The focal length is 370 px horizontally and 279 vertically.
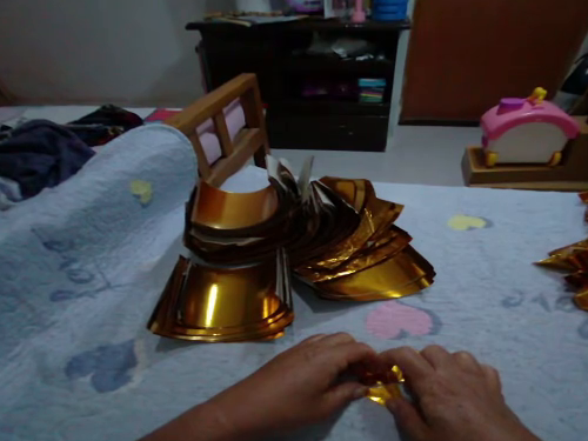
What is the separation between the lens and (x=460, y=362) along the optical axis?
27.2 centimetres

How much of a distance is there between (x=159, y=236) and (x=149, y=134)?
0.723 ft

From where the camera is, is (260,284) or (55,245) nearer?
(260,284)

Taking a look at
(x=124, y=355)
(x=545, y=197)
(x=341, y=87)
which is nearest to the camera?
(x=124, y=355)

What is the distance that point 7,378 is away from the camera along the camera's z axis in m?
0.364

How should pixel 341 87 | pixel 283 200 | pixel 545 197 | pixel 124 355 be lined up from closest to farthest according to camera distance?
pixel 124 355
pixel 283 200
pixel 545 197
pixel 341 87

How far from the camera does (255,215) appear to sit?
0.430m

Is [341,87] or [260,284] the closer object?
[260,284]

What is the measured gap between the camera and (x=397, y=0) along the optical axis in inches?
59.29

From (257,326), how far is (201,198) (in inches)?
9.09

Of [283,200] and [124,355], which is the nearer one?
[124,355]

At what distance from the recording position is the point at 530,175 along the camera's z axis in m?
1.057

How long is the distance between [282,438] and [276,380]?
57mm

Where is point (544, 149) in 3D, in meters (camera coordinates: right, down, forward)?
(0.709, -0.266, 1.006)

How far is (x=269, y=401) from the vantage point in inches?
8.95

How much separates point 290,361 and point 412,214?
0.358m

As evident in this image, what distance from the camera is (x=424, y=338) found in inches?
13.07

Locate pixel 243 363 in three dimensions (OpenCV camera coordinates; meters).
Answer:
(-0.047, 0.177, 0.326)

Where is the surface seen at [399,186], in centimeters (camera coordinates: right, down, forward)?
(18.2, -7.5, 62.3)

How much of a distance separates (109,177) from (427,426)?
0.532 m

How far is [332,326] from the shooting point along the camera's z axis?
1.167 feet

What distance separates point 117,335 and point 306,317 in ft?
0.623

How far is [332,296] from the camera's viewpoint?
15.13 inches
